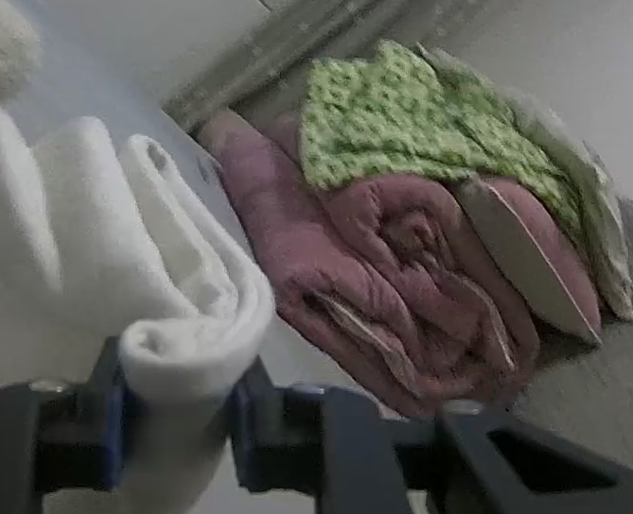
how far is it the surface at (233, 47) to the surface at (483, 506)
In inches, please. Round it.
They're about 91 in apart.
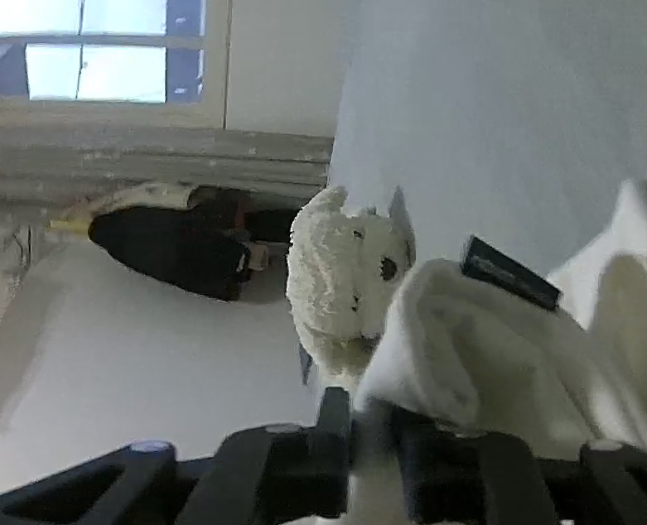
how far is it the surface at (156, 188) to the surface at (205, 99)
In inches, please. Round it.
They're about 17 in apart.
